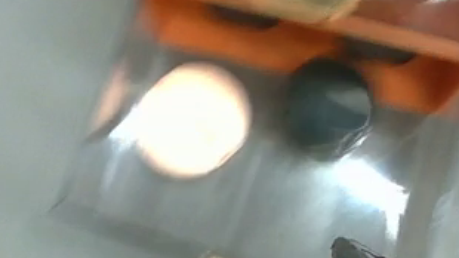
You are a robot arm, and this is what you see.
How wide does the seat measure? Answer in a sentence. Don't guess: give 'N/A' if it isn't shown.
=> N/A
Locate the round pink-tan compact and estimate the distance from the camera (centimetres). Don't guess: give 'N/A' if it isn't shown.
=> (188,120), 31.0 centimetres
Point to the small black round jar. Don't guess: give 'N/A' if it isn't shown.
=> (326,107)
